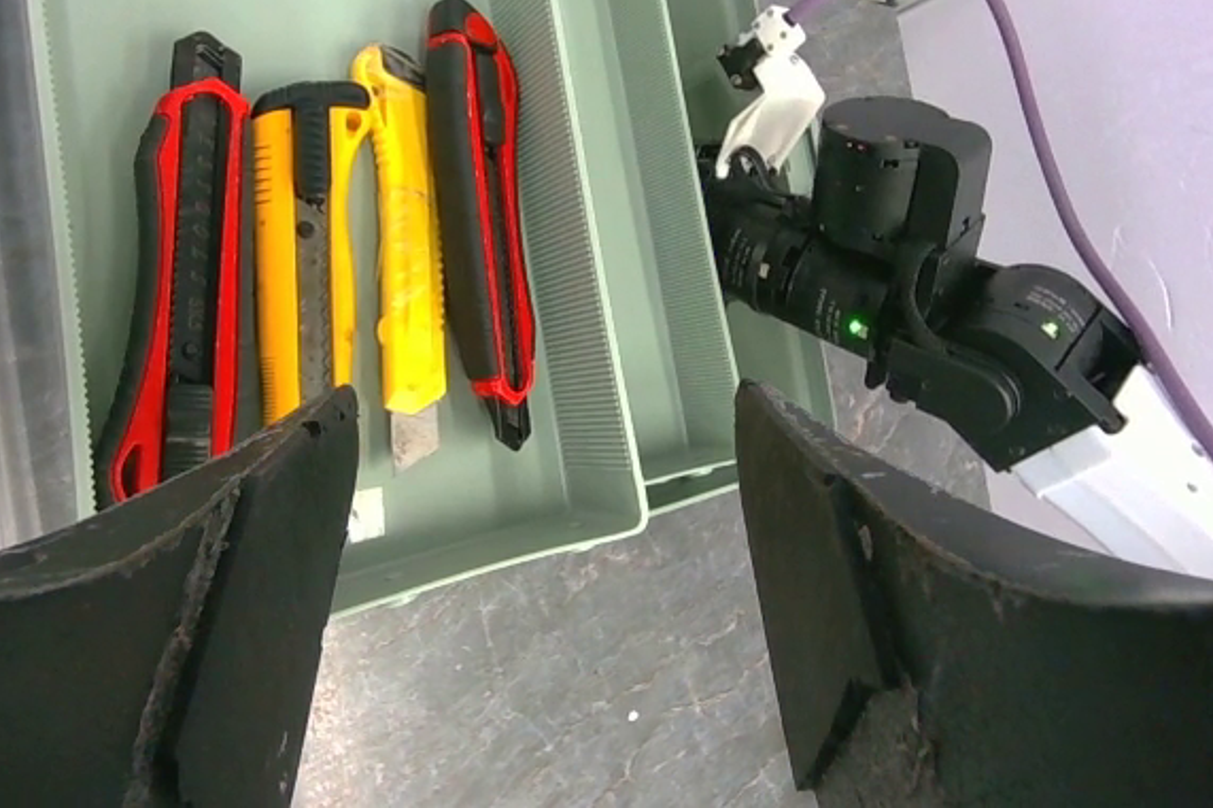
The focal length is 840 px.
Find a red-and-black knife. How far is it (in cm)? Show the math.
Position in the image: (470, 73)
Opposite edges: (464, 1), (495, 434)
Size in the image = sqrt((495 - 464)**2 + (434 - 1)**2) = 434 px
True size ~ 15.3 cm
Depth = focal length * true size / size in the image = 840 * 15.3 / 434 = 29.6 cm
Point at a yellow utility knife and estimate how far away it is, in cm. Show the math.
Position in the image: (389, 75)
Opposite edges: (383, 47), (390, 411)
Size in the image = sqrt((390 - 383)**2 + (411 - 47)**2) = 364 px
True size ~ 12.6 cm
Depth = focal length * true size / size in the image = 840 * 12.6 / 364 = 29.1 cm
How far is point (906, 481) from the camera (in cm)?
9.9
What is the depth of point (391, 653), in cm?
46.2
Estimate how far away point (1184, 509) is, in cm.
33.7
